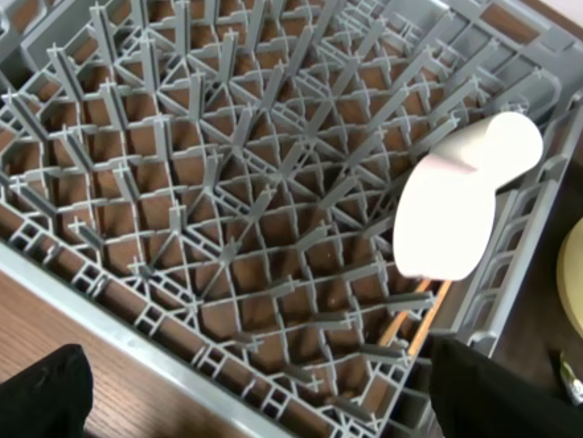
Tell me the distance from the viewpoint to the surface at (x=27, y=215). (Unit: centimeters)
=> Along the camera's viewing axis, the surface at (x=27, y=215) is 37.3 centimeters out.
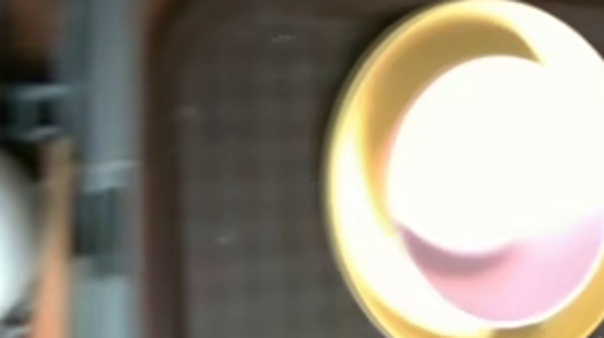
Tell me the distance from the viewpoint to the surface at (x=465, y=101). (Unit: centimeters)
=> Along the camera's viewing axis, the surface at (x=465, y=101) is 34.5 centimeters out.
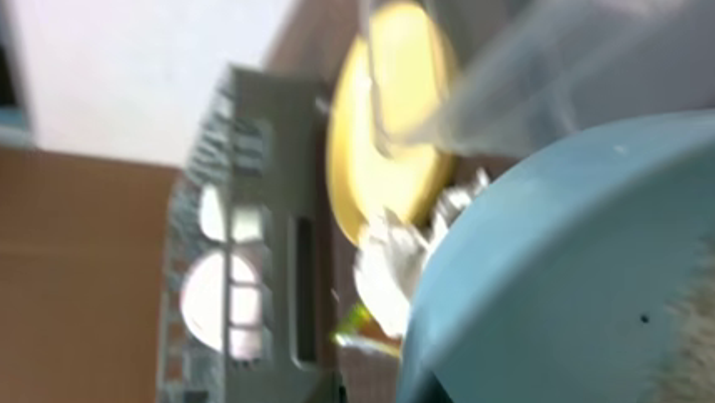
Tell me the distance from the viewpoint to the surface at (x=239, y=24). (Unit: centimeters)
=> Along the camera's viewing axis, the surface at (x=239, y=24) is 76.7 centimeters out.
